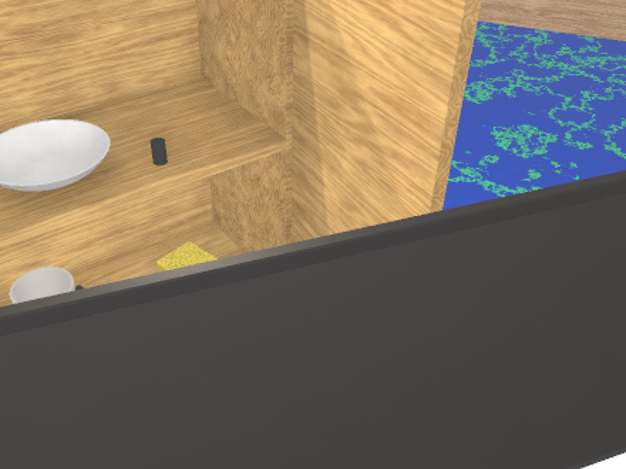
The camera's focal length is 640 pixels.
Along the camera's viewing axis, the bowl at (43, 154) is sixty-eight centimetres out.
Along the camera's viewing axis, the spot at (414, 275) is thirty-three centimetres out.
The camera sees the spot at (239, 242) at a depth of ninety-four centimetres.
